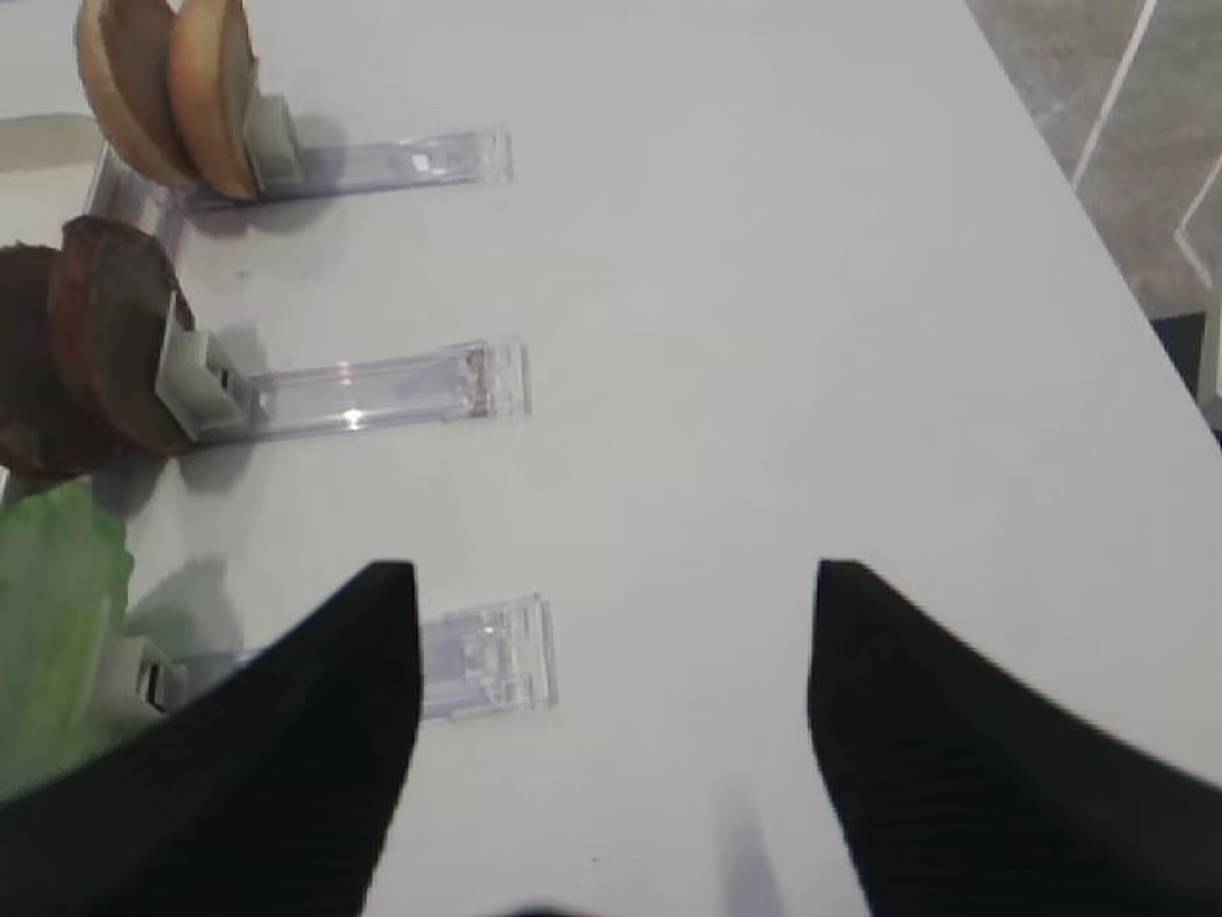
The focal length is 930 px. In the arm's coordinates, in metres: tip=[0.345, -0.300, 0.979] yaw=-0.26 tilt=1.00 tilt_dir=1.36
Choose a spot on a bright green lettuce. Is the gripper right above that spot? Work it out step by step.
Bright green lettuce: at (65, 562)
Where the gripper would land: (654, 900)
Offset right in the image ≈ -0.172 m
Offset up in the image ≈ 0.080 m
Image right, in the arm's axes = (cos(yaw), sin(yaw)) = (cos(-0.26), sin(-0.26)) = (0.966, -0.257)
Image up, in the arm's axes = (-sin(yaw), cos(yaw)) = (0.257, 0.966)
Move = offset right · image right + offset up · image up = -0.172 · (0.966, -0.257) + 0.080 · (0.257, 0.966) = (-0.146, 0.121) m
New position = tip + move = (0.345, -0.300) + (-0.146, 0.121) = (0.199, -0.179) m
Length of the move = √((-0.146)² + 0.121²) = 0.190 m
Lined up (within 0.02 m)? 0.190 ≥ 0.02, so no
